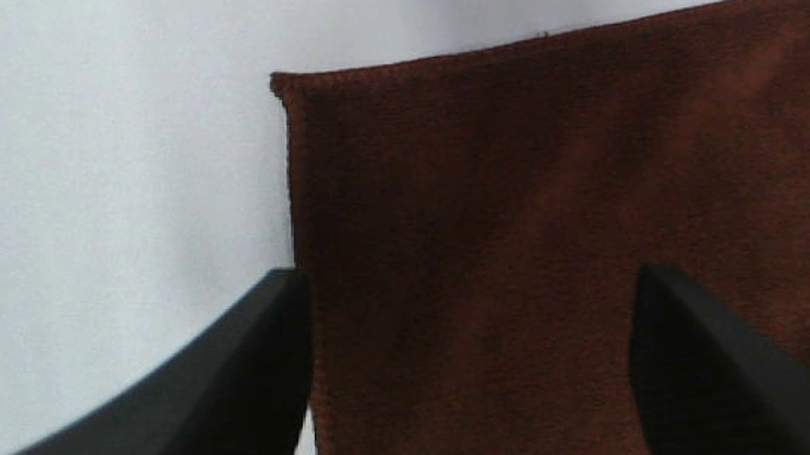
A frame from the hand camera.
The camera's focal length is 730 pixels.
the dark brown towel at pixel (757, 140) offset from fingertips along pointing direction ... 7.7 cm
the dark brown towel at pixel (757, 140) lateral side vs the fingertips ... right
